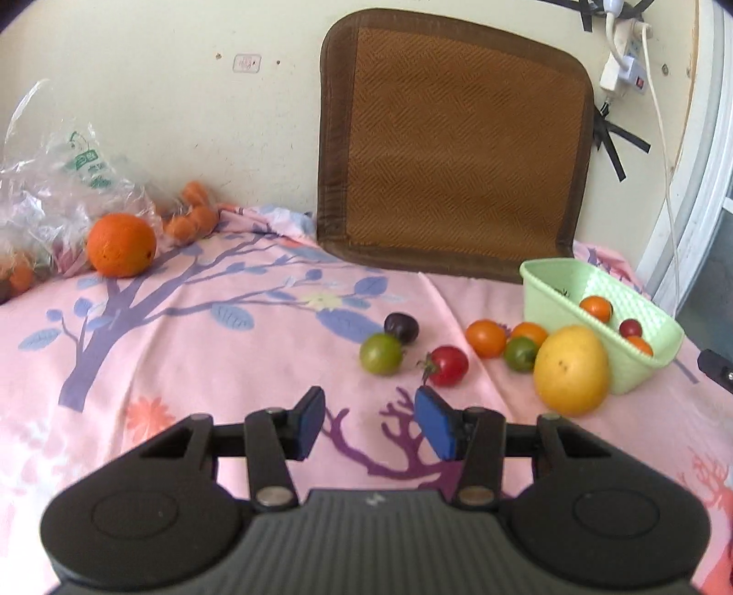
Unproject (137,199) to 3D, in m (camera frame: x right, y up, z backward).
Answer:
(-0.236, 0.114, -0.265)

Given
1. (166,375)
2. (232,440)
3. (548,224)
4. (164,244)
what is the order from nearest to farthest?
(232,440) → (166,375) → (164,244) → (548,224)

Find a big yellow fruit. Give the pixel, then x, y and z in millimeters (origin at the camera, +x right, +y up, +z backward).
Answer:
(571, 370), at (124, -35, -188)

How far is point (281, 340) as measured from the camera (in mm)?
236

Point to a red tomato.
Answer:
(445, 365)

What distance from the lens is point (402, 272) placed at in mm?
370

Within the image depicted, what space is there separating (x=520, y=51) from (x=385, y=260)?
0.34 metres

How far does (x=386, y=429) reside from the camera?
0.19 metres

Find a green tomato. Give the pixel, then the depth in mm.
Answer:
(381, 354), 214 mm

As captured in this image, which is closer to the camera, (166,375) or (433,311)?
(166,375)

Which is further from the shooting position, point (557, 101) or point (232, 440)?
point (557, 101)

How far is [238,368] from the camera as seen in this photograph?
20.4 centimetres

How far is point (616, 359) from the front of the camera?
22.3 centimetres

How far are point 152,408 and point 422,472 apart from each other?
15.6 centimetres

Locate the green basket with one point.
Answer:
(642,366)

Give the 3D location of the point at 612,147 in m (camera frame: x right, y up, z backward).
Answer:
(0.388, 0.275, -0.408)

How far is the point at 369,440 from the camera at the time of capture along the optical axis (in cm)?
18.0

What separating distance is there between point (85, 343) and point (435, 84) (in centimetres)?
44.3

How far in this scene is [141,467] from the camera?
0.199 ft

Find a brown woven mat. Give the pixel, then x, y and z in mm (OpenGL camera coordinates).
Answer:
(454,147), at (100, 212, -387)

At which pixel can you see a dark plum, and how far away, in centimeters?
(401, 327), 24.5 centimeters

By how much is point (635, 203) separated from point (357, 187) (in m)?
0.52

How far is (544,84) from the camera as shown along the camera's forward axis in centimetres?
33.7
